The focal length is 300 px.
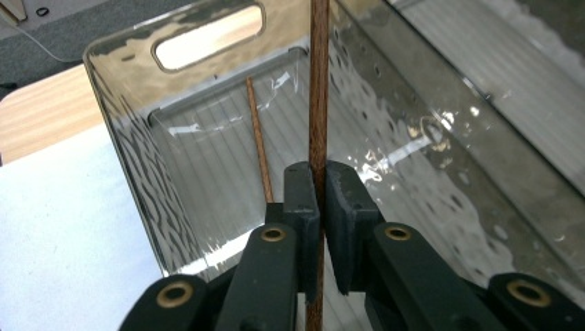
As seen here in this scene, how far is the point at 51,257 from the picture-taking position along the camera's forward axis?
0.207 m

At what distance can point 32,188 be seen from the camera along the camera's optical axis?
0.746 feet

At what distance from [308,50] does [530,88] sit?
0.621 ft

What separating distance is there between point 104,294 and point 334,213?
0.632 ft

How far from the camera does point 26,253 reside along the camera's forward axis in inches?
8.21

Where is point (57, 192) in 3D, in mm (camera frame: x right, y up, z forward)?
(-179, -20, 226)

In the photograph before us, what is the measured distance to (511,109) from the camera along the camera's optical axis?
24.0cm

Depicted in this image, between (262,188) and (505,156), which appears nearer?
(505,156)

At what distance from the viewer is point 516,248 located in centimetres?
14.6

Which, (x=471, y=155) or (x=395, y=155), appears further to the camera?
(x=395, y=155)

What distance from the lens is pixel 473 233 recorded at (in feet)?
0.563

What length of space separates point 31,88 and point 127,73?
0.527ft

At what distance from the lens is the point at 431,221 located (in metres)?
0.208

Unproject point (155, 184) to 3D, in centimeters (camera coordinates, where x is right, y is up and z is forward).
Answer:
(-8.2, -1.1, 17.9)

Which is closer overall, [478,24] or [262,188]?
[262,188]

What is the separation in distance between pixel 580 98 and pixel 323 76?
0.276 meters

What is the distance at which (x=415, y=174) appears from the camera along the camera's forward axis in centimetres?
20.1
